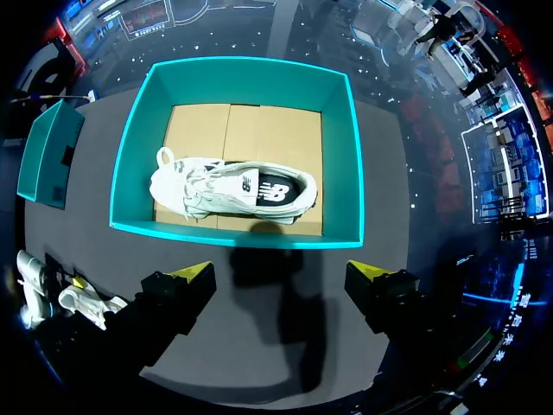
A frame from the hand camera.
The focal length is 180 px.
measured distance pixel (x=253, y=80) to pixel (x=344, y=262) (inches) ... 16.5
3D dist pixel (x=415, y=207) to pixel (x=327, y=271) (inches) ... 12.9
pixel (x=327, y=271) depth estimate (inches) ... 14.2
